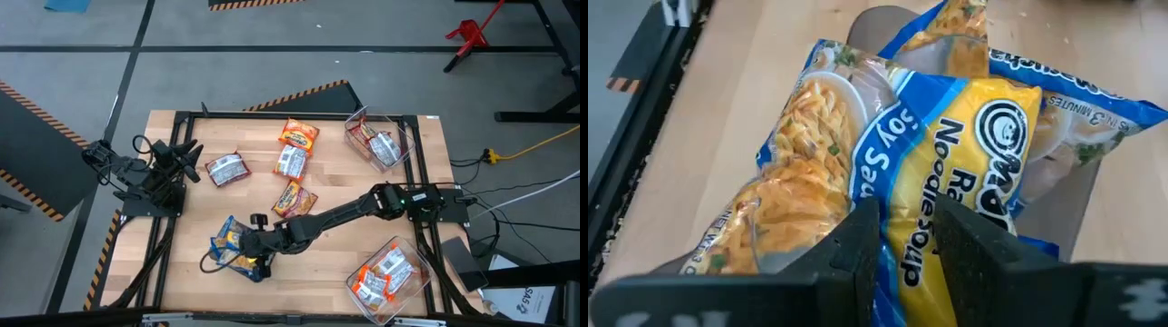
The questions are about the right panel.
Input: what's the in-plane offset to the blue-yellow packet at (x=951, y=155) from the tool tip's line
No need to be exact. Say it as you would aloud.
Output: Right two centimetres, then up two centimetres.
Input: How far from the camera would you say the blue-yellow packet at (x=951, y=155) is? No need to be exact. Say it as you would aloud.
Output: Ten centimetres.
